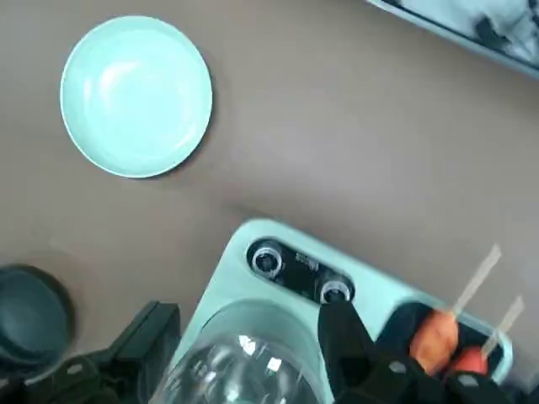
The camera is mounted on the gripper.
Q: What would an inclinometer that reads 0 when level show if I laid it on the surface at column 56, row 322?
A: 15 degrees.
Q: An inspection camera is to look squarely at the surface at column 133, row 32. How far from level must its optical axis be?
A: 66 degrees.
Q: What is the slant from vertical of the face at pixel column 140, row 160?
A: 67 degrees.
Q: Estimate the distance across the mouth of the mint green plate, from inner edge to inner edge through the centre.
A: 0.187 metres.
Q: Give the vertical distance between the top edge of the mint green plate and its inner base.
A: 0.016 metres.
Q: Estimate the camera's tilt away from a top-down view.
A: 7 degrees.
